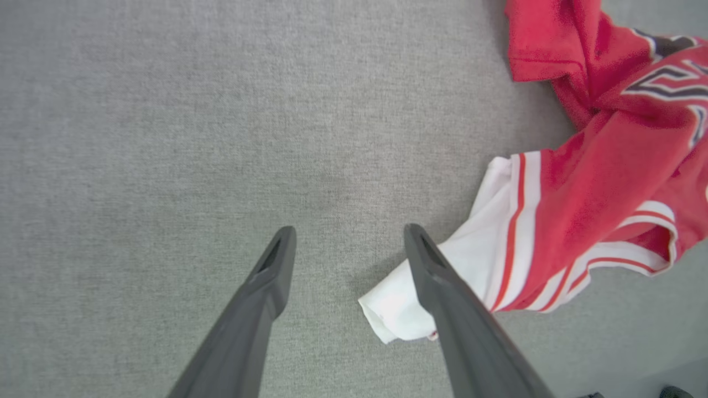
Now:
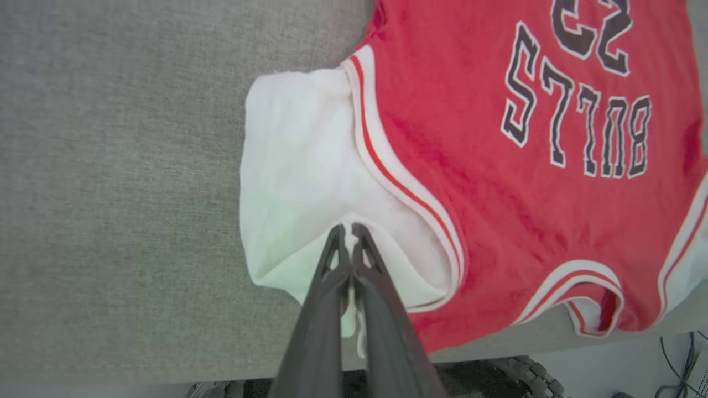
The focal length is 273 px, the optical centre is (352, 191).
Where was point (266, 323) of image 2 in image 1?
out of view
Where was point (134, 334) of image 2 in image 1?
out of view
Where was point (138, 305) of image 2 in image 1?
out of view
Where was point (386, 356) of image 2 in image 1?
on the gripper
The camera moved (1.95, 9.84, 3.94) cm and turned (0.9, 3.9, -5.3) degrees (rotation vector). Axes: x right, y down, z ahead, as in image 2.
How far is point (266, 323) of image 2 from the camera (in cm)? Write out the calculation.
Match in image 1: out of view, so can't triangulate
Estimated depth ≈ 13.5 cm
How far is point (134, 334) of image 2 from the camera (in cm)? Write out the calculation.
Match in image 1: out of view, so can't triangulate
Estimated depth ≈ 12.2 cm
